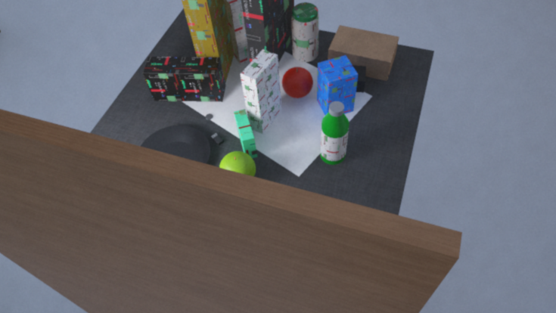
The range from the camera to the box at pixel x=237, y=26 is 43.0 in.
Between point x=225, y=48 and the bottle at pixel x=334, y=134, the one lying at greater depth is point x=225, y=48.
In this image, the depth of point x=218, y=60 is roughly 41.8 in.
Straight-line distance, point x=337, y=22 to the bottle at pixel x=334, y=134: 80.2 in.
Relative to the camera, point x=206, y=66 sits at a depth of 41.4 in.
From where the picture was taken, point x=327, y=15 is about 109.9 in away.
